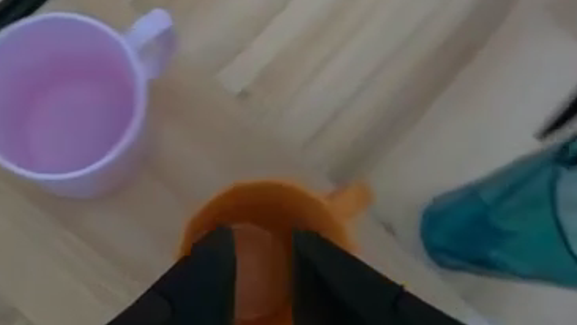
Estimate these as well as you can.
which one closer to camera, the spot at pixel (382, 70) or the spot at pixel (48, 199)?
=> Pretty sure it's the spot at pixel (48, 199).
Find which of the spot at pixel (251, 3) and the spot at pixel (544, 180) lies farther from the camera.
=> It would be the spot at pixel (251, 3).
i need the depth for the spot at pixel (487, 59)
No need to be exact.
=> The depth is 46 centimeters.
